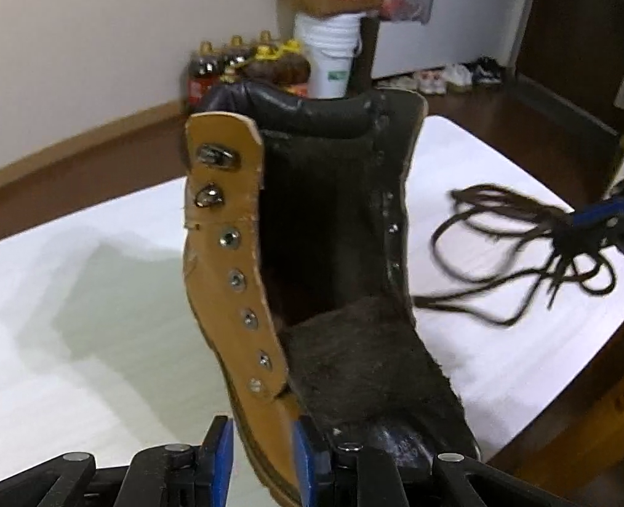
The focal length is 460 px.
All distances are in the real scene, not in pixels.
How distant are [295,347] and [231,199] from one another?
7.1 centimetres

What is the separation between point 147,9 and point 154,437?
164.1cm

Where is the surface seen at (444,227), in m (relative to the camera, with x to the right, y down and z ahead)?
(0.128, -0.027, 0.433)

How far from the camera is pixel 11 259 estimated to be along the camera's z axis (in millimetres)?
333

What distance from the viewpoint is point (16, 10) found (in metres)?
1.092

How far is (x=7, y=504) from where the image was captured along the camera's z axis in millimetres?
59

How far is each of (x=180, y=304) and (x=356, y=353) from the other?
0.165 m

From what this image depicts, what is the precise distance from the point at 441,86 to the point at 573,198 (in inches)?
37.62

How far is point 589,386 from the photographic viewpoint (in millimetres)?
1099

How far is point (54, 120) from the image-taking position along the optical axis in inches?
56.03

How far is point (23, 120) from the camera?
133.1 cm

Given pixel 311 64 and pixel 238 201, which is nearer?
pixel 238 201

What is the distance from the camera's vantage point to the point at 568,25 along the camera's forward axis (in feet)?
8.076

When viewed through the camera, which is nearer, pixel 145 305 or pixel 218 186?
pixel 218 186

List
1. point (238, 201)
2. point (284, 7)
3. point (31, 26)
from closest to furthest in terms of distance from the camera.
point (238, 201), point (31, 26), point (284, 7)

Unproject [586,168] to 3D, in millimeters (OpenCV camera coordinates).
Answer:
(1433, -482, 2064)

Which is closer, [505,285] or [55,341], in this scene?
[55,341]

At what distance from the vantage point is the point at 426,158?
525 millimetres

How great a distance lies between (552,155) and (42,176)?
2273 mm

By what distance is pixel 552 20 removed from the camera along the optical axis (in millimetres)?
2539

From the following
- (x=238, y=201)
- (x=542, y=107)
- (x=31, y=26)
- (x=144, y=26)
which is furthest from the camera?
(x=542, y=107)

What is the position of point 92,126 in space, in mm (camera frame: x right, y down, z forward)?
(-807, -505, 1551)

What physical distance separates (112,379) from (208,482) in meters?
0.212
